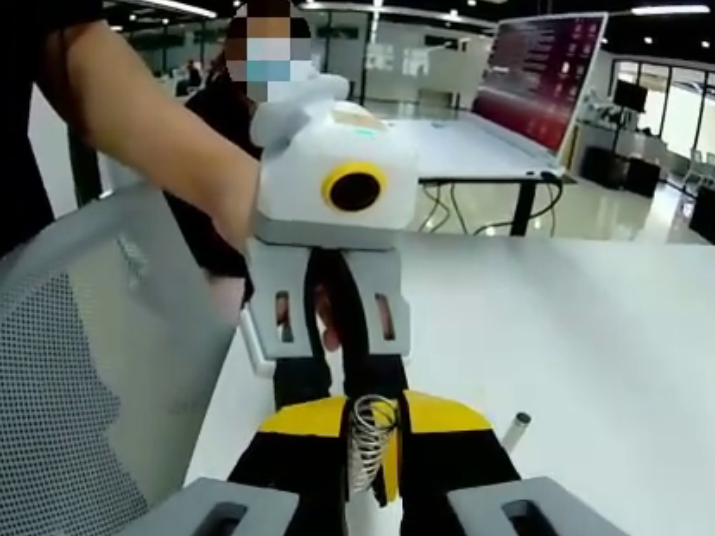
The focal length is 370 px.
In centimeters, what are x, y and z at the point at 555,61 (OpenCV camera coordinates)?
(30.2, -30.8, 43.3)

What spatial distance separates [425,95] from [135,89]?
5802mm

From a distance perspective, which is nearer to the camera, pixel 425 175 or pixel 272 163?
pixel 272 163

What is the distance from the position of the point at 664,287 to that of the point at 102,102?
2.604 ft

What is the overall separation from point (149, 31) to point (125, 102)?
6401 mm

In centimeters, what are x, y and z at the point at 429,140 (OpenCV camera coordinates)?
(11.6, -20.4, 55.8)

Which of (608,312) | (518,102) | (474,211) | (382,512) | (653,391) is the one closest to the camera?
(382,512)

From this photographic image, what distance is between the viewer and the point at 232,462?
232 millimetres

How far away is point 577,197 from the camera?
3.634 meters

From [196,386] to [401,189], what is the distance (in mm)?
252

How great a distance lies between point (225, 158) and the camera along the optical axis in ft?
0.760

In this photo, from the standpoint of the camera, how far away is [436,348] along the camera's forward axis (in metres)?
0.362

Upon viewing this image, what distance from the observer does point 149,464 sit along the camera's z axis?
0.694 ft

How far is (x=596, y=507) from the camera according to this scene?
0.623ft

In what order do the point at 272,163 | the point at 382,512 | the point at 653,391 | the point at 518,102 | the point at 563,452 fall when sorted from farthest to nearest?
the point at 518,102 > the point at 653,391 > the point at 563,452 > the point at 382,512 > the point at 272,163

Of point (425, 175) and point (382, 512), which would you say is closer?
point (382, 512)

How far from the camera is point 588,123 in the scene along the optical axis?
4144 mm

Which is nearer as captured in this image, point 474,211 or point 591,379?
point 591,379

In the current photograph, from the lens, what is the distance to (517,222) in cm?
69.5

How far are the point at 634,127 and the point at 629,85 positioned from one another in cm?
93.7

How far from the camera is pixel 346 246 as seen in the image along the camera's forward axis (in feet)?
0.614

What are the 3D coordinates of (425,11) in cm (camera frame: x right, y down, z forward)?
(109.2, -407.5, 474.3)

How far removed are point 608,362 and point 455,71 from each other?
230.79 inches
